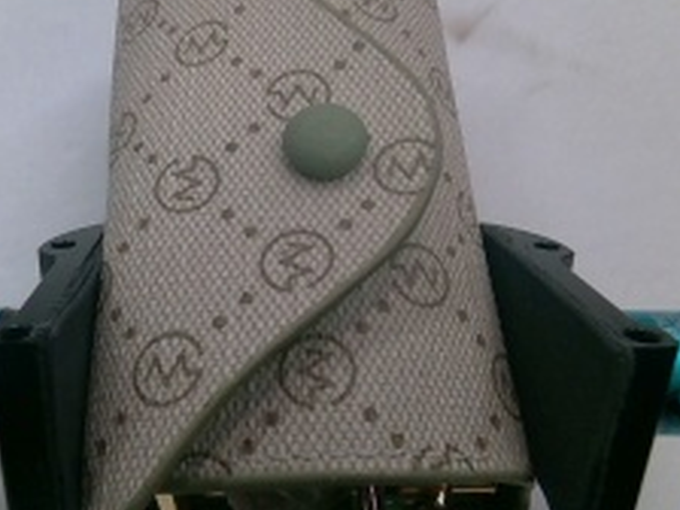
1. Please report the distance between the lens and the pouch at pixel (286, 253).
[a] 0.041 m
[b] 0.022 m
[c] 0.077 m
[c]
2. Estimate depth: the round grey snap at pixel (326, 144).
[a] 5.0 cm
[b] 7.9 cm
[b]
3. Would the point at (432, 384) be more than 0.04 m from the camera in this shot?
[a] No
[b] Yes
[b]
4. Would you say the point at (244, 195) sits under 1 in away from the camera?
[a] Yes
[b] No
[b]
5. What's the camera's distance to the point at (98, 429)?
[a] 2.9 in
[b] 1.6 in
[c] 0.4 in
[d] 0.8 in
[a]
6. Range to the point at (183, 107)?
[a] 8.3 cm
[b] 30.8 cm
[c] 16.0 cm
[a]
